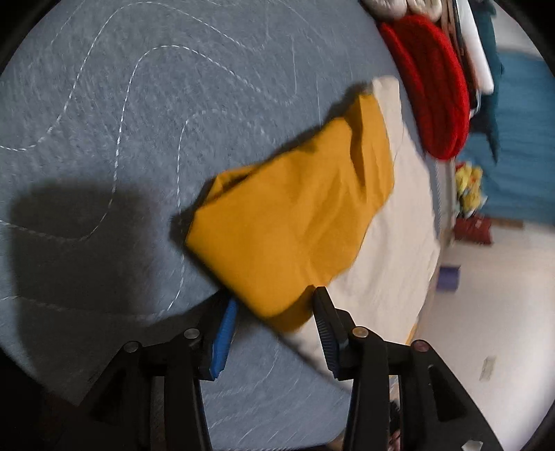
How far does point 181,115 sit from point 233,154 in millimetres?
44

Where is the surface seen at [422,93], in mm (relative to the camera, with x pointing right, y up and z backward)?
(496, 482, -480)

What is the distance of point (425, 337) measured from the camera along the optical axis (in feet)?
3.361

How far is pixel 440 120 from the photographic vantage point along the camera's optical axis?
0.497m

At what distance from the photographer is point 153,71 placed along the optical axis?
0.086 m

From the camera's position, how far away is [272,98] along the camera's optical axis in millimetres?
152

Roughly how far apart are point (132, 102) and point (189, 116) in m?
0.039

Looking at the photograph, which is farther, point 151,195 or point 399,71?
point 399,71

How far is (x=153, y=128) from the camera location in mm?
97

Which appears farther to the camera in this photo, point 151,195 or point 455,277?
point 455,277

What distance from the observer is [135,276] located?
98 mm

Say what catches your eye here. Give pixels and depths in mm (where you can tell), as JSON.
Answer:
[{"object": "red folded garment", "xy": [433, 90], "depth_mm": 440}, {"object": "grey quilted mat", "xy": [138, 103], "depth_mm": 87}, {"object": "cream garment", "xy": [392, 250]}]

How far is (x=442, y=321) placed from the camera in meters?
1.028

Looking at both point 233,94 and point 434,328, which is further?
point 434,328

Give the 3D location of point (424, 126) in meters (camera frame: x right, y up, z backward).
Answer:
(0.520, 0.382, -0.546)

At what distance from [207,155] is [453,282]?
1.720m

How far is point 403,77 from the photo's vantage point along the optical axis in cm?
47.7

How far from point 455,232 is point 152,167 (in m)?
1.848
